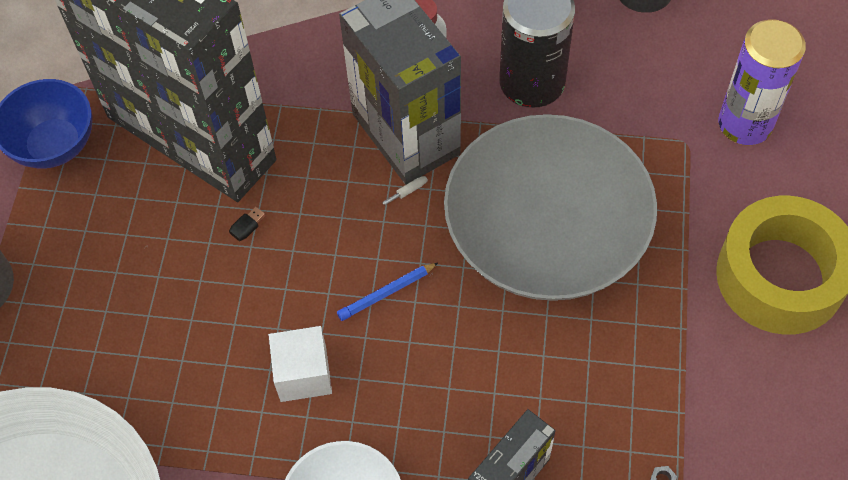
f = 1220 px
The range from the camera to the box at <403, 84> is 103.5 cm.
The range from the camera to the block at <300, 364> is 103.9 cm.
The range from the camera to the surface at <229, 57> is 101.4 cm.
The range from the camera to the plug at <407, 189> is 116.1 cm.
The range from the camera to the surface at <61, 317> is 111.6 cm.
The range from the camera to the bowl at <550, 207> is 115.3 cm.
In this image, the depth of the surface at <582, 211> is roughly 115.0 cm.
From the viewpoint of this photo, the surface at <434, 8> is 115.1 cm away.
